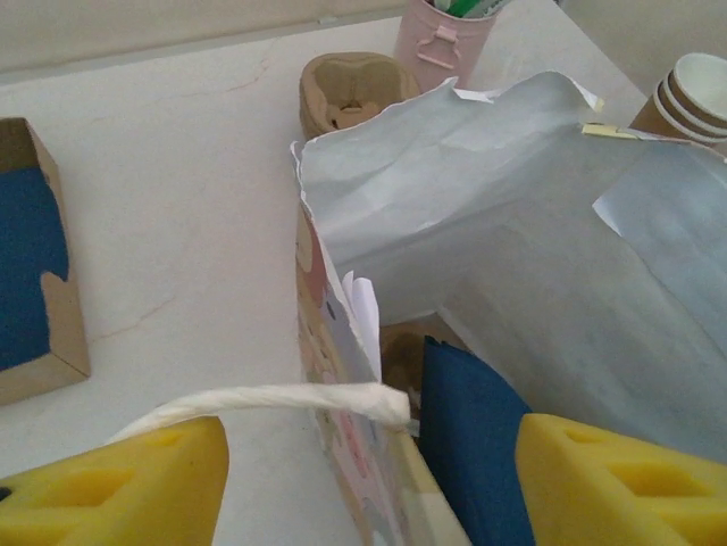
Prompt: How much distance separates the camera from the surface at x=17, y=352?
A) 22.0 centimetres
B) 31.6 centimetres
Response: B

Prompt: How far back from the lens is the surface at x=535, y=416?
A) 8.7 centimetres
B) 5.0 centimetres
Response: A

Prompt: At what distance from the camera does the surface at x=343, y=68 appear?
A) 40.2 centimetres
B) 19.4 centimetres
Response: A

